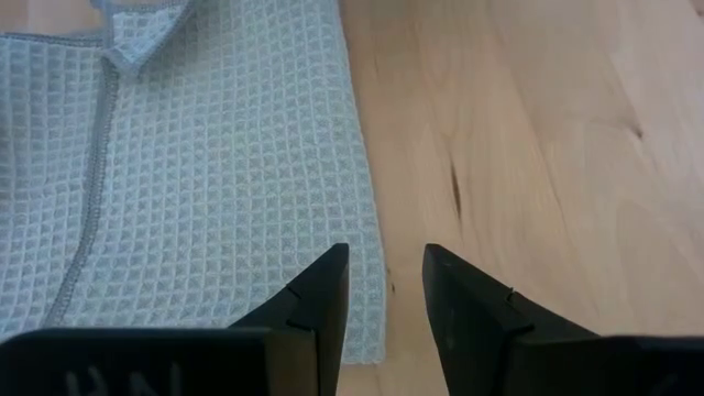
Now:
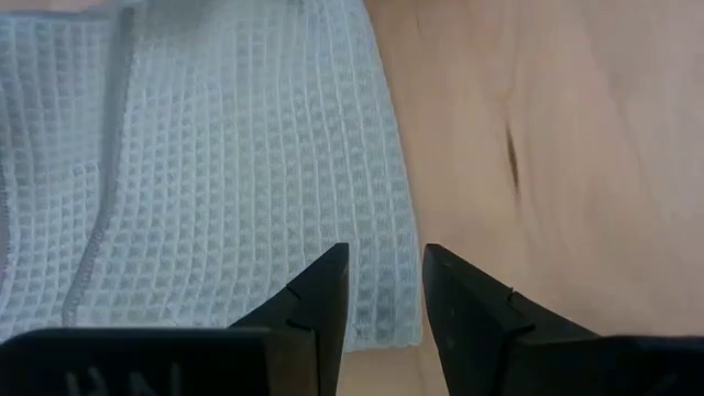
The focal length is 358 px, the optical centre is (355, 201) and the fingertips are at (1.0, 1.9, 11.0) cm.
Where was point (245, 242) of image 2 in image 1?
[227, 267]
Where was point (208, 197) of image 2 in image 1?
[191, 223]
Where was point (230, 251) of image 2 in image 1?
[212, 275]
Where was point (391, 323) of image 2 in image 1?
[359, 342]
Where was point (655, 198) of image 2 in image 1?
[568, 221]
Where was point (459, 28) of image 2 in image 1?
[412, 74]
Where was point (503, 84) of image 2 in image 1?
[449, 123]
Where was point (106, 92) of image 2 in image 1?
[95, 115]
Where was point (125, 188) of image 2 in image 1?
[108, 215]
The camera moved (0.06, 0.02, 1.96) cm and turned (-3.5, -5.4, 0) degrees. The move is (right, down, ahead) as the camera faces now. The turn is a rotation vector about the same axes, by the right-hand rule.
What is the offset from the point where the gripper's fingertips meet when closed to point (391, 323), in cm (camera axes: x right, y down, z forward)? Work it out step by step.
Match in image 1: (359, 342)
Lens distortion: small
Without the rotation = (359, 342) rotated by (3.5, 5.4, 0) degrees = (392, 318)
Shift in y = 318 - 323 = -5 px, too small to triangulate
Depth ~ 13.3 cm
Right of the camera = (x - centre x) * depth / focal length = (391 - 355) * 13.3 / 358 = 1.3 cm
Down from the camera = (y - centre y) * depth / focal length = (323 - 201) * 13.3 / 358 = 4.5 cm
Offset = (right, down, depth) - fingertips = (1.3, 4.5, 13.3) - (1.0, 1.9, 11.0) = (0.3, 2.6, 2.3) cm
Would closing now pinch that exact spot? no
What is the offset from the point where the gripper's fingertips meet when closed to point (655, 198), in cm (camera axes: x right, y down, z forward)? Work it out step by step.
Match in image 1: (568, 221)
Lens distortion: small
Without the rotation = (568, 221) rotated by (3.5, 5.4, 0) degrees = (616, 200)
Shift in x = 616 - 655 = -39 px
Pixels from centre = 616 - 355 = 261 px
Depth = (focal length * move right - pixels from centre * move ahead) / shift = (358 * 0.06 - 261 * 1.96) / (-39) = (21.48 - 511.56) / (-39) = -490.08 / (-39) = 12.6 cm
Right of the camera = (x - centre x) * depth / focal length = (655 - 355) * 12.6 / 358 = 10.6 cm
Down from the camera = (y - centre y) * depth / focal length = (198 - 201) * 12.6 / 358 = -0.1 cm
Offset = (right, down, depth) - fingertips = (10.6, -0.1, 12.6) - (1.0, 1.9, 11.0) = (9.6, -2.0, 1.6) cm
Would closing now pinch that exact spot? no
